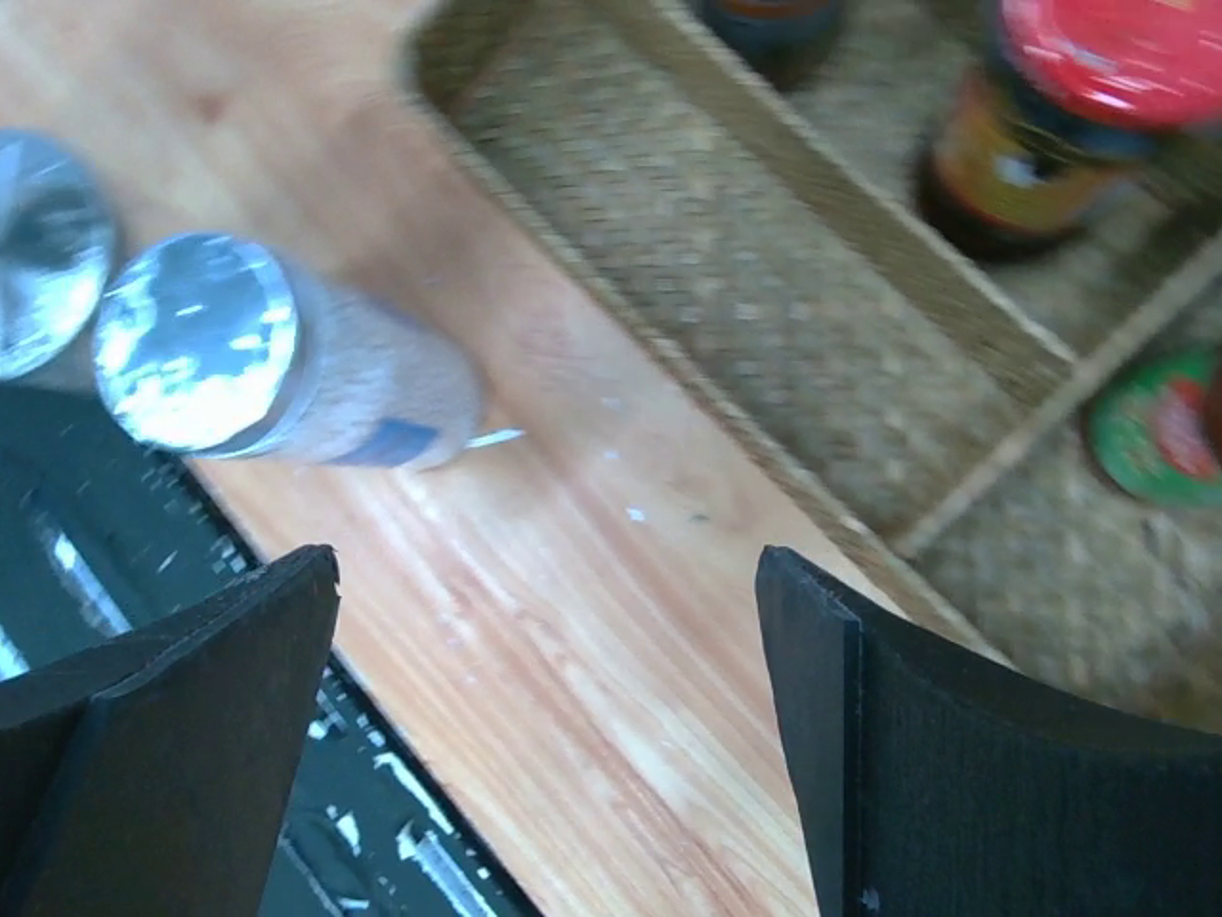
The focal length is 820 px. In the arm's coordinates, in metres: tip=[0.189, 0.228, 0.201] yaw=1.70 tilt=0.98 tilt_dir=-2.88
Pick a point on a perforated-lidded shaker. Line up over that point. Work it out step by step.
Perforated-lidded shaker: at (254, 362)
Going straight down, the gripper lands at: (651, 547)
Offset right in the picture ≈ -0.083 m
Offset up in the picture ≈ 0.047 m
Picture right, in the arm's axes = (cos(yaw), sin(yaw)) = (cos(1.70), sin(1.70)) = (-0.129, 0.992)
Picture up, in the arm's axes = (-sin(yaw), cos(yaw)) = (-0.992, -0.129)
Move = offset right · picture right + offset up · picture up = -0.083 · (-0.129, 0.992) + 0.047 · (-0.992, -0.129) = (-0.036, -0.088) m
New position = tip + move = (0.189, 0.228) + (-0.036, -0.088) = (0.153, 0.140) m
Length of the move = √((-0.036)² + (-0.088)²) = 0.095 m
Lined up to begin with (within 0.02 m)? 0.095 ≥ 0.02, so no
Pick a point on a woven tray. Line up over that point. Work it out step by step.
Woven tray: at (896, 367)
Going straight down, the gripper lands at: (651, 547)
Offset right in the picture ≈ 0.095 m
Offset up in the picture ≈ 0.068 m
Picture right, in the arm's axes = (cos(yaw), sin(yaw)) = (cos(1.70), sin(1.70)) = (-0.129, 0.992)
Picture up, in the arm's axes = (-sin(yaw), cos(yaw)) = (-0.992, -0.129)
Move = offset right · picture right + offset up · picture up = 0.095 · (-0.129, 0.992) + 0.068 · (-0.992, -0.129) = (-0.080, 0.085) m
New position = tip + move = (0.189, 0.228) + (-0.080, 0.085) = (0.109, 0.313) m
Length of the move = √((-0.080)² + 0.085²) = 0.117 m
Lined up to begin with (within 0.02 m)? 0.117 ≥ 0.02, so no
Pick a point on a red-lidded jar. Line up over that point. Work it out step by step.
Red-lidded jar: at (1104, 75)
Going straight down, the gripper lands at: (651, 547)
Offset right in the picture ≈ 0.115 m
Offset up in the picture ≈ 0.105 m
Picture right, in the arm's axes = (cos(yaw), sin(yaw)) = (cos(1.70), sin(1.70)) = (-0.129, 0.992)
Picture up, in the arm's axes = (-sin(yaw), cos(yaw)) = (-0.992, -0.129)
Move = offset right · picture right + offset up · picture up = 0.115 · (-0.129, 0.992) + 0.105 · (-0.992, -0.129) = (-0.119, 0.101) m
New position = tip + move = (0.189, 0.228) + (-0.119, 0.101) = (0.070, 0.329) m
Length of the move = √((-0.119)² + 0.101²) = 0.156 m
Lined up to begin with (within 0.02 m)? 0.156 ≥ 0.02, so no
